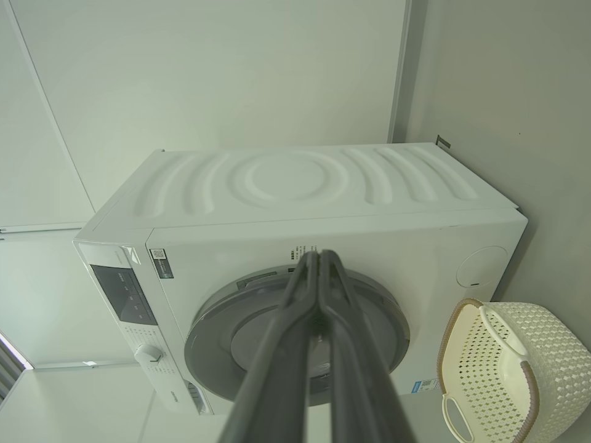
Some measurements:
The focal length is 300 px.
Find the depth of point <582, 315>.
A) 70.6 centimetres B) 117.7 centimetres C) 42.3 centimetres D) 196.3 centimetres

C)

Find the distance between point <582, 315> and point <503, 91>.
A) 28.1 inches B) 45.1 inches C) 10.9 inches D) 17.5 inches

D)

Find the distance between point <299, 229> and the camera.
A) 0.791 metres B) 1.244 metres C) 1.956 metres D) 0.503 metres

D)

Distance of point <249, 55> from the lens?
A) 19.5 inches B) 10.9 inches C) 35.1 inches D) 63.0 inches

C)

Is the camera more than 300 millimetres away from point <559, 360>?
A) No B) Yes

B)

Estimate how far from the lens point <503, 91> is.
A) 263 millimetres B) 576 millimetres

B)

